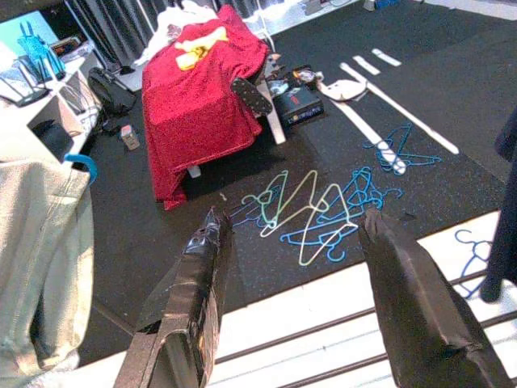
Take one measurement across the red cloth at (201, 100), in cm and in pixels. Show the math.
Physical size ≈ 63.6 cm
Edge pixels: (148, 149), (264, 44)
Size in the image = √((264 − 148)² + (149 − 44)²) = 156 px
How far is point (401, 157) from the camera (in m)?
1.233
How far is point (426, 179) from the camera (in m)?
1.117
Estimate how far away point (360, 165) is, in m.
1.266
